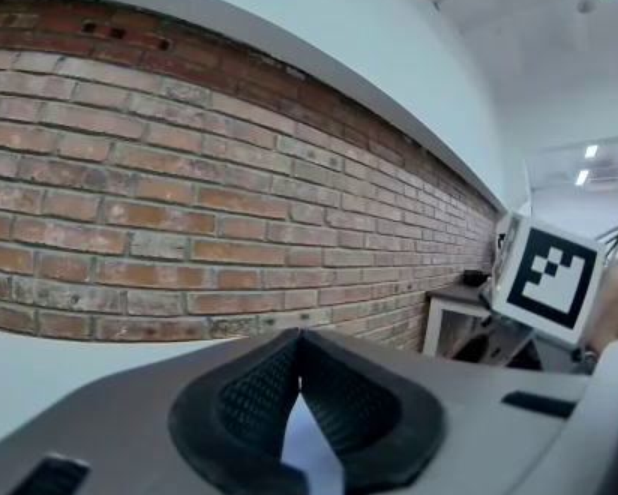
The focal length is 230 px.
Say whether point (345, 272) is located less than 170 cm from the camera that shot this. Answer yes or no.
Yes
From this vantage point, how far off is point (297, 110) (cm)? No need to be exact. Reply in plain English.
Seen from the camera, point (297, 110) lies at a depth of 59 cm.
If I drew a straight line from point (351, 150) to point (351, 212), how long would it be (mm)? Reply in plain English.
The distance of point (351, 150) from point (351, 212) is about 214 mm.
